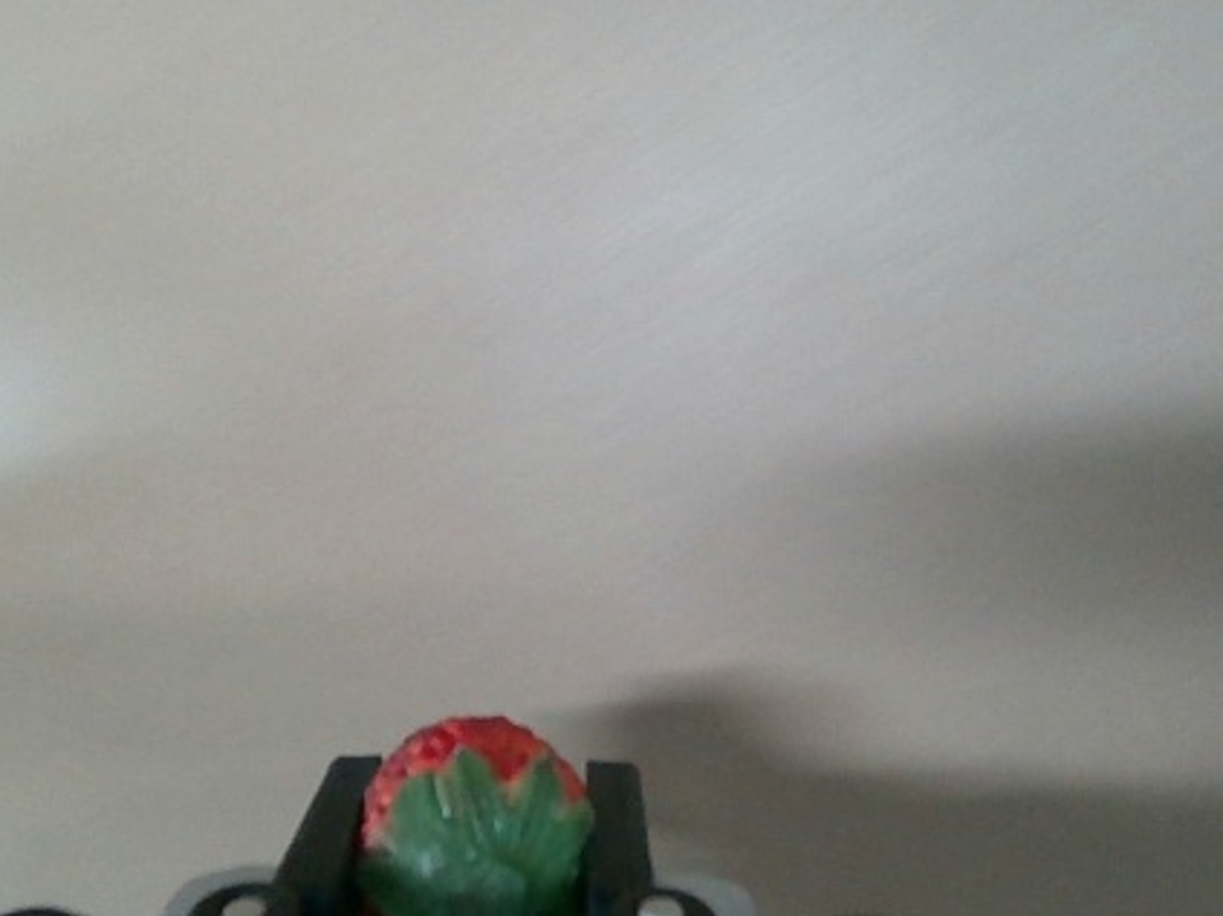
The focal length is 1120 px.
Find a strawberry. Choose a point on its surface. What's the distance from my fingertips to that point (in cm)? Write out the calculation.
Where the fingertips would meet: pixel (488, 827), depth ~ 16.4 cm
Strawberry: pixel (475, 807), depth ~ 13.2 cm
Ahead = object depth - fingertip depth = 13.2 - 16.4 = -3.2 cm
Right of the fingertips ~ 0.1 cm
Down from the fingertips ~ -1.4 cm
Total distance = sqrt(ahead**2 + right**2 + down**2) = sqrt((-3.2)**2 + 0.1**2 + (-1.4)**2) = 3.5 cm
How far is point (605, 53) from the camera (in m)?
0.182
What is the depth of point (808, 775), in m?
0.179
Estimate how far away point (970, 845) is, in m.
0.170
